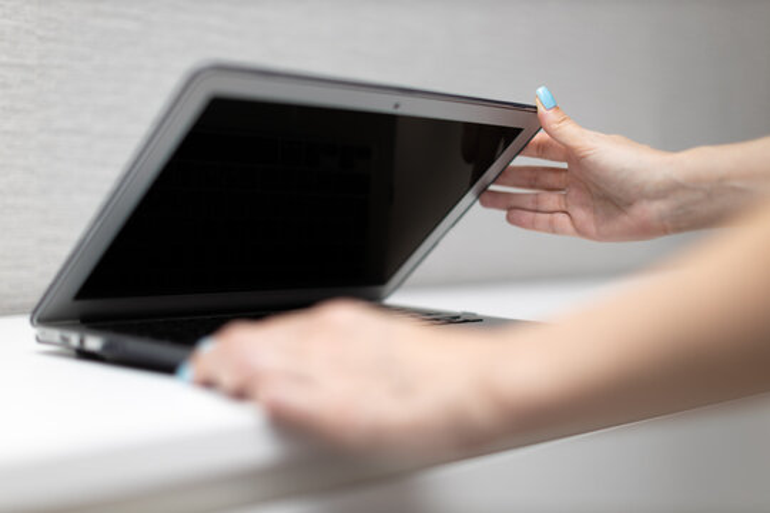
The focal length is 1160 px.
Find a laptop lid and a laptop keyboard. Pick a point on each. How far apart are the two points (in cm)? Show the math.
Laptop lid: at (281, 194), depth ≈ 82.3 cm
Laptop keyboard: at (214, 322), depth ≈ 78.6 cm
Difference across the image ≈ 9.8 cm
Depth difference = 82.3 - 78.6 = 3.7 cm
Straight-line distance = √(difference across the image² + depth difference²) = √(9.8² + 3.7²) = 10.5 cm
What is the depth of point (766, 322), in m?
0.569
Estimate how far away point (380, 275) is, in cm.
95.9
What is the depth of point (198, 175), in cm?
75.7
